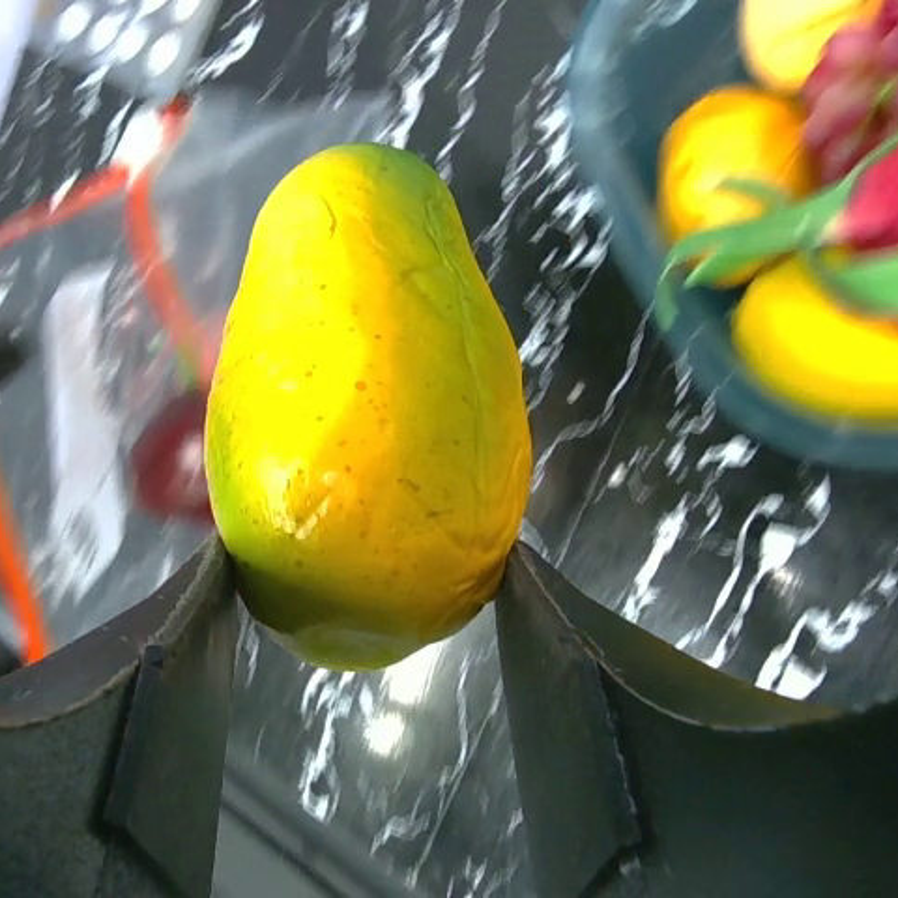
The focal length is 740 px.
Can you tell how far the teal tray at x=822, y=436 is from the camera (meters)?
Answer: 0.288 meters
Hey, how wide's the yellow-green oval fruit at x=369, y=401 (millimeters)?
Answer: 60 millimeters
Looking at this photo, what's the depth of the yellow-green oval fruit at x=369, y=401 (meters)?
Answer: 0.120 meters
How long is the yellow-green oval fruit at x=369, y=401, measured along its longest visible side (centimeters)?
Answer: 10.4 centimeters
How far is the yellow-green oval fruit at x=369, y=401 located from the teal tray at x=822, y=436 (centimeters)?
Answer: 24.4 centimeters
